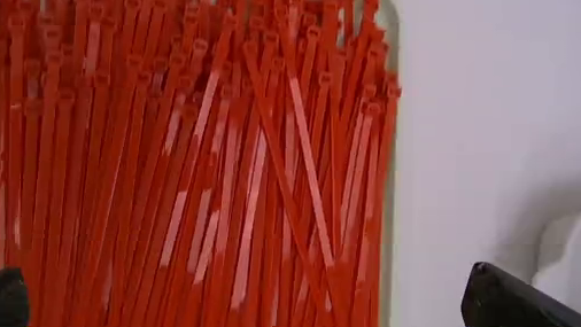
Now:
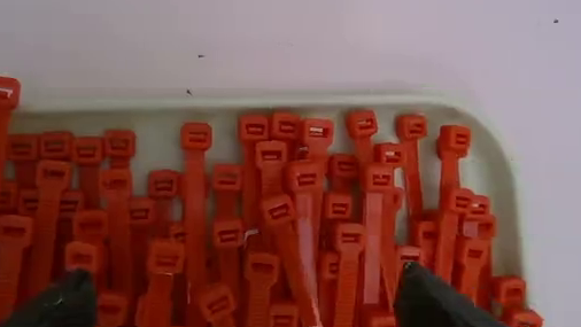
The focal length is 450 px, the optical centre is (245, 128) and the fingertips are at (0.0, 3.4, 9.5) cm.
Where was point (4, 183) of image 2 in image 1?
out of view
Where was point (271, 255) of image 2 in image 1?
[275, 33]
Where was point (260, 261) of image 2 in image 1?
[270, 35]
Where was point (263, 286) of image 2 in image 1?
[270, 47]
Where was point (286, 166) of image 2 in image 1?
out of view
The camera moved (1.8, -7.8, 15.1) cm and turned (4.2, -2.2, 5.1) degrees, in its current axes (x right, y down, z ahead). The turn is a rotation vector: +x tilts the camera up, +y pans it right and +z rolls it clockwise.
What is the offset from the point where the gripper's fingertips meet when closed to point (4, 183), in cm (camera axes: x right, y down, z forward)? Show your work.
Same point in image 1: out of view, so can't triangulate
Estimated depth ≈ 12.7 cm
Right of the camera = (x − centre x) × depth ÷ focal length = (4 − 245) × 12.7 ÷ 450 = -6.8 cm
Down from the camera = (y − centre y) × depth ÷ focal length = (183 − 128) × 12.7 ÷ 450 = 1.6 cm
Offset = (right, down, depth) − fingertips = (-6.8, 1.6, 12.7) − (0.0, 3.4, 9.5) = (-6.8, -1.8, 3.2) cm
Between the fingers? no
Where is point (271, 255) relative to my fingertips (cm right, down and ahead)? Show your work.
Same point in image 1: (275, 33)
Lens distortion: small
With the camera's turn undone = (275, 33) rotated by (-4.2, 2.2, -5.1) degrees = (285, 64)
Shift in y = 64 − 255 = -191 px
Pixels from centre = 64 − 128 = -64 px
Depth = (focal length × move down − pixels from centre × move ahead) ÷ shift = (450 × (-7.8) − (-64) × 15.1) ÷ (-191) = (-3510 − (-966.4)) ÷ (-191) = -2543.6 ÷ (-191) = 13.3 cm
Right of the camera = (x − centre x) × depth ÷ focal length = (271 − 245) × 13.3 ÷ 450 = 0.8 cm
Down from the camera = (y − centre y) × depth ÷ focal length = (255 − 128) × 13.3 ÷ 450 = 3.8 cm
Offset = (right, down, depth) − fingertips = (0.8, 3.8, 13.3) − (0.0, 3.4, 9.5) = (0.8, 0.4, 3.8) cm
Between the fingers? no
